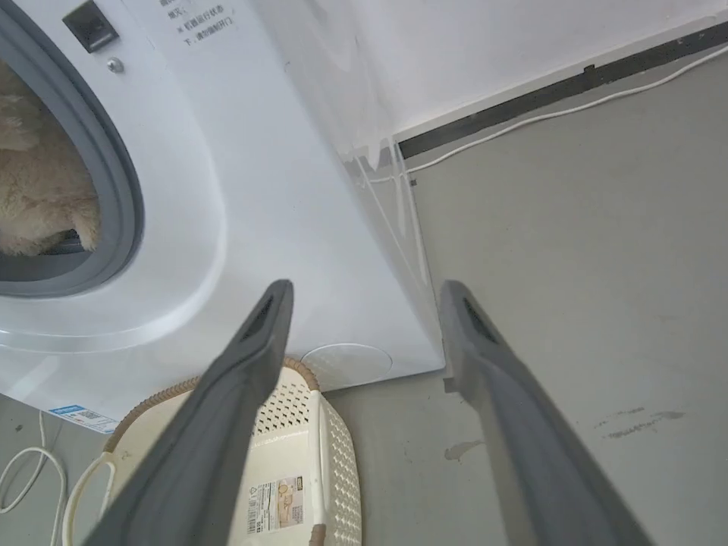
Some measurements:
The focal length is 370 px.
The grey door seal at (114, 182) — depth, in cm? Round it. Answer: About 27 cm.
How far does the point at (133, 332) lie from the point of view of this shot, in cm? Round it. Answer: About 41 cm.
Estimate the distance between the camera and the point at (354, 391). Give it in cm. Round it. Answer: About 53 cm.
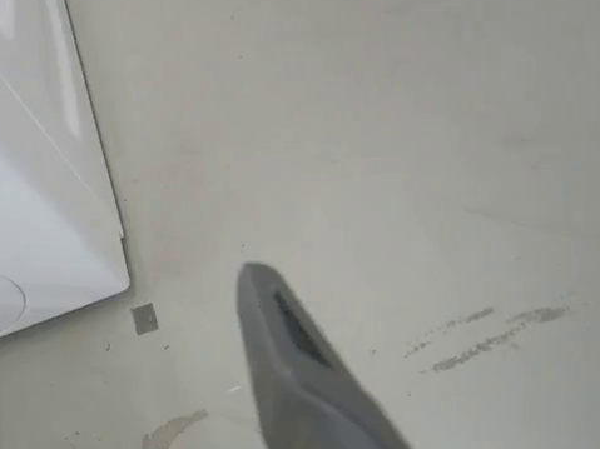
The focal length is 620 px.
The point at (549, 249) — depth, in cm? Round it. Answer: About 42 cm.
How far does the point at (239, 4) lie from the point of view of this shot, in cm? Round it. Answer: About 55 cm.
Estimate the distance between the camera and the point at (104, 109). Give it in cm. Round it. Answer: About 52 cm.
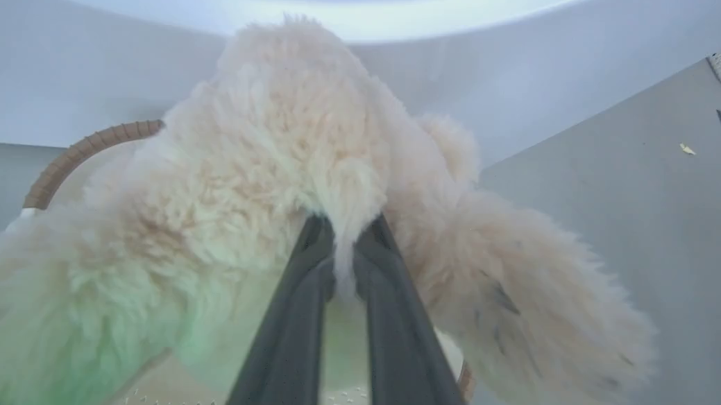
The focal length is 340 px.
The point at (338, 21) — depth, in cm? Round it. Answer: About 18 cm.
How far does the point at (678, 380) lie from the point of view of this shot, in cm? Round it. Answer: About 53 cm.
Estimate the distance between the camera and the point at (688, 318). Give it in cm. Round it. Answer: About 56 cm.
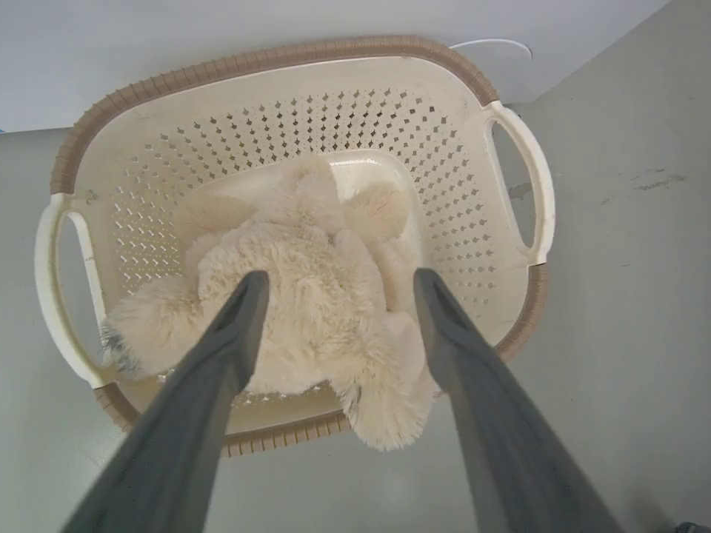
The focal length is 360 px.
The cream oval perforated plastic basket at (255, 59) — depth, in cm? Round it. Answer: About 23 cm.
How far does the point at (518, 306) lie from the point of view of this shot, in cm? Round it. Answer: About 25 cm.
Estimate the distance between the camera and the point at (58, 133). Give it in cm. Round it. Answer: About 35 cm.
